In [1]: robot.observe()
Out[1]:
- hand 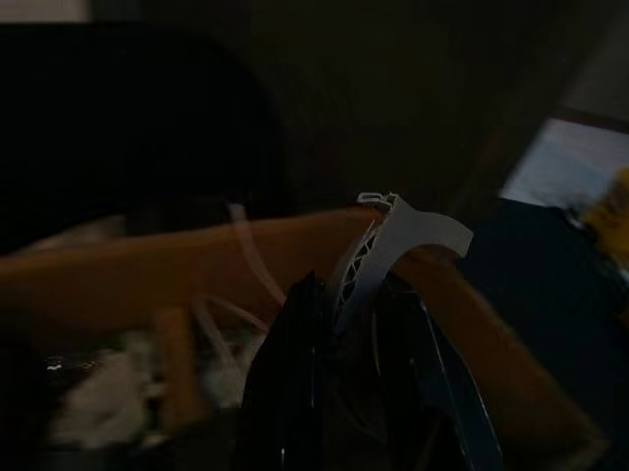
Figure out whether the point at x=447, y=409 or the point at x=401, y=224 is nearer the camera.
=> point at x=447, y=409
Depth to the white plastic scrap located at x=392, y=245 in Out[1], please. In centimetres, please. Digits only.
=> 9.9
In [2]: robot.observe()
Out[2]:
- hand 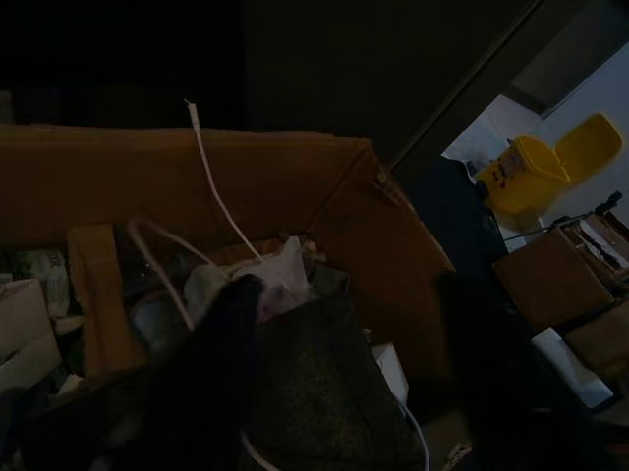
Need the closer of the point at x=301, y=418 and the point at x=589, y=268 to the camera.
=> point at x=301, y=418
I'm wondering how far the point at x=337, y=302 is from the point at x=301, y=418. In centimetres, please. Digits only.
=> 8.5
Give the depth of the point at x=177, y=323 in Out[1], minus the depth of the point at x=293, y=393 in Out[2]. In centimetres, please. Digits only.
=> 15.0
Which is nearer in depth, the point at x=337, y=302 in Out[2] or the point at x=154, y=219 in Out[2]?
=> point at x=337, y=302 in Out[2]
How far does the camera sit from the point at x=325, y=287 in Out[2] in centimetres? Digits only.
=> 53.1
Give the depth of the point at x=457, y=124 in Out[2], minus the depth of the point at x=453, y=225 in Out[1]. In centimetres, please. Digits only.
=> 48.7
